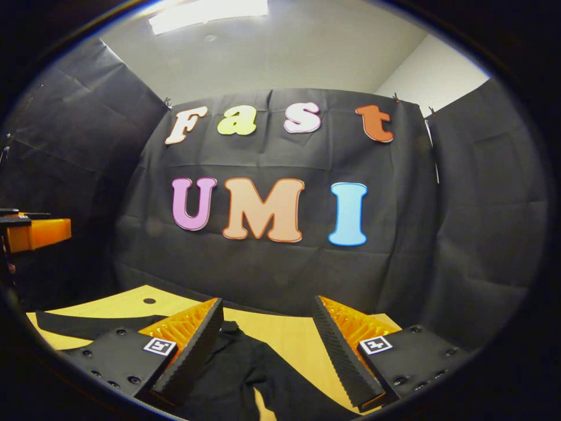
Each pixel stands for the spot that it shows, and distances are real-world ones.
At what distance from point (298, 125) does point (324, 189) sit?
41.1 cm

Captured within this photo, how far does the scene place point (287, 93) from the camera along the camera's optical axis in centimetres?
95.7

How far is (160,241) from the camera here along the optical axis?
878 millimetres

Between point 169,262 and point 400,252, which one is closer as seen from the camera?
point 400,252

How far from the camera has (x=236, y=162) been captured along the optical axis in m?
0.899

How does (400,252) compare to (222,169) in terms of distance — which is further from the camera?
(222,169)

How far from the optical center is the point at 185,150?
97.0cm

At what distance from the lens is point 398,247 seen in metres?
0.706

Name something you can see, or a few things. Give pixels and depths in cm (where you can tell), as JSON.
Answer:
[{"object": "bench", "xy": [298, 339], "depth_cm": 47.9}, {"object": "garment", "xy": [239, 374]}]

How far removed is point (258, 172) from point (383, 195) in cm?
57.0

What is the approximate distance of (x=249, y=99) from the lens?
0.987m

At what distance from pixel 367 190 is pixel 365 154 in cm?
20.4

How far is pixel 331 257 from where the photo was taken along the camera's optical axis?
75.1 cm

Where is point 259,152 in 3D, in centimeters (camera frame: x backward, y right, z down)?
(-89.2, -9.7, -31.8)

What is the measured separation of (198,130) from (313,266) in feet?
3.423

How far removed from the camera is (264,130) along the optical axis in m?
0.917

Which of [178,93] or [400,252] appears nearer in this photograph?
[400,252]

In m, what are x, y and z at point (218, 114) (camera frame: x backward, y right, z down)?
(-0.992, -0.355, -0.668)
